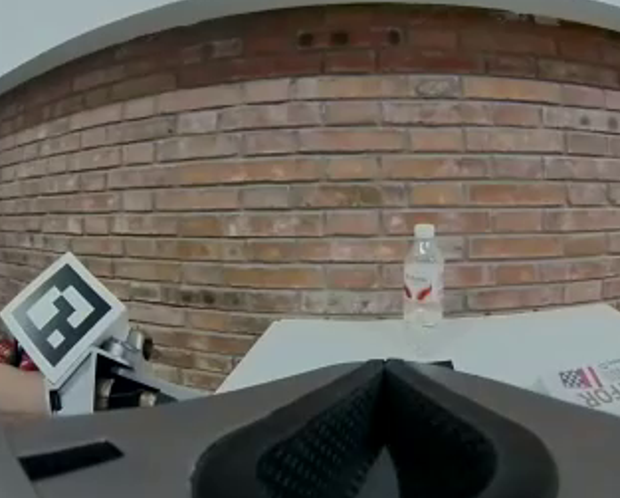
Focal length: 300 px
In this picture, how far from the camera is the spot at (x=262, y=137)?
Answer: 25.5 inches.
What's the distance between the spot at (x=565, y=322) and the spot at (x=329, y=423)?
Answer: 26.9 inches.
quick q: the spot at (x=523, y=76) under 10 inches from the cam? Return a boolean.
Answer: False
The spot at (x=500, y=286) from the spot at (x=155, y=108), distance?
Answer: 36.9 inches.
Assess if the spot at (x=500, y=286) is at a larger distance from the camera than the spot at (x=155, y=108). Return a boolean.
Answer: False
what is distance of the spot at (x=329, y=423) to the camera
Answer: 3.2 inches.
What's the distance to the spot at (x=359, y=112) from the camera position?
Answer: 23.1 inches.
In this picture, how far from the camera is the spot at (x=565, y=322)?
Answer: 19.4 inches.
